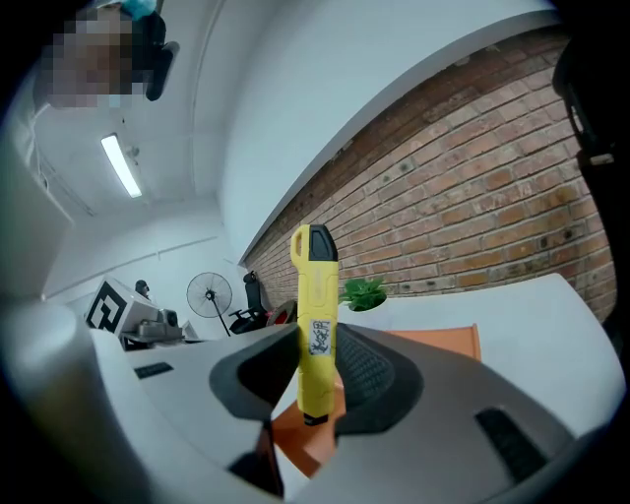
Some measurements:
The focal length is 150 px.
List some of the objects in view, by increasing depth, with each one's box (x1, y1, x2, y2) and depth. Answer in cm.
- green potted plant: [340, 279, 387, 312], 35.4 cm
- black office chair: [229, 271, 268, 334], 199.2 cm
- black standing fan: [187, 273, 232, 337], 227.0 cm

